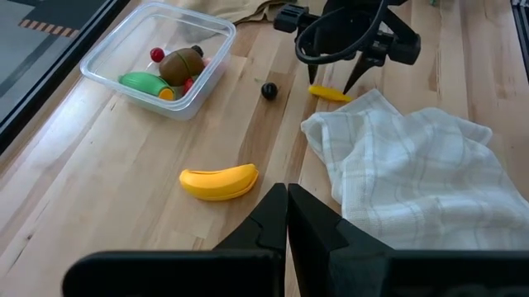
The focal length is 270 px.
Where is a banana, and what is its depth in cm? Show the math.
Position in the image: (213, 186)
Opposite edges: (182, 186), (256, 180)
Apparent span = √((256 − 182)² + (186 − 180)²) = 74 px
Real span ≈ 8.8 cm
Distance from the camera = focal length × real span / apparent span = 270 × 8.8 / 74 = 32.1 cm
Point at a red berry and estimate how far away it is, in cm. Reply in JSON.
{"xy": [157, 52], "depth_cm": 42.4}
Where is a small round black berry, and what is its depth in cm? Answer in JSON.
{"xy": [269, 89], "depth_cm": 39.7}
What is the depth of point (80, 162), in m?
0.363
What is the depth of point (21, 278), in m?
0.298
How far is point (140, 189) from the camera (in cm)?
34.5
